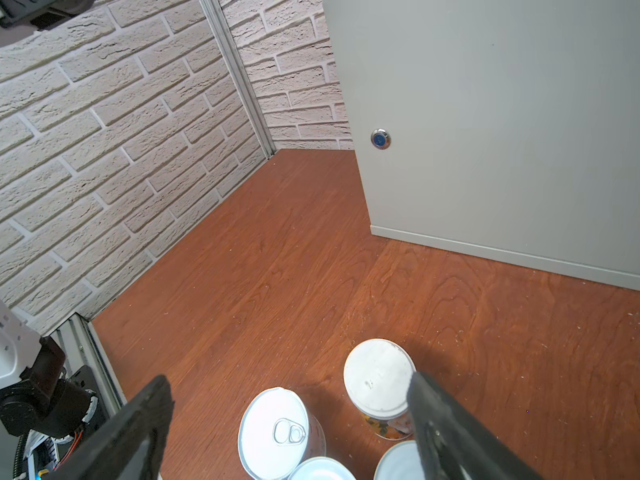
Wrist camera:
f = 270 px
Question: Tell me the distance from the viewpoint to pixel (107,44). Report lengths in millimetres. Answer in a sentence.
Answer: Looking through the camera, pixel (107,44) is about 545 millimetres away.

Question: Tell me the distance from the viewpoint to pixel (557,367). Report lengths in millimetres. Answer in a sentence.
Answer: Looking through the camera, pixel (557,367) is about 300 millimetres away.

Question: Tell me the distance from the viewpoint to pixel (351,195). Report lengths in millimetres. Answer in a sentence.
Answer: Looking through the camera, pixel (351,195) is about 602 millimetres away.

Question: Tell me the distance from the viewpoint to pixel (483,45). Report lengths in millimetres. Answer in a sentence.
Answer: Looking through the camera, pixel (483,45) is about 252 millimetres away.

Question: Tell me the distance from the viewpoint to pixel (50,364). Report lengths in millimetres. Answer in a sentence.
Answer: Looking through the camera, pixel (50,364) is about 335 millimetres away.

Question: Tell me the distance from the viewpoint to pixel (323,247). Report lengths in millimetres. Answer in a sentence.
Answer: Looking through the camera, pixel (323,247) is about 512 millimetres away.

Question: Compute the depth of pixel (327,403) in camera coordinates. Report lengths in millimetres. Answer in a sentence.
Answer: The distance between the lens and pixel (327,403) is 326 millimetres.

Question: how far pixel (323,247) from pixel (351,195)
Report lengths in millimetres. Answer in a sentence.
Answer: Pixel (351,195) lies at a distance from pixel (323,247) of about 152 millimetres.

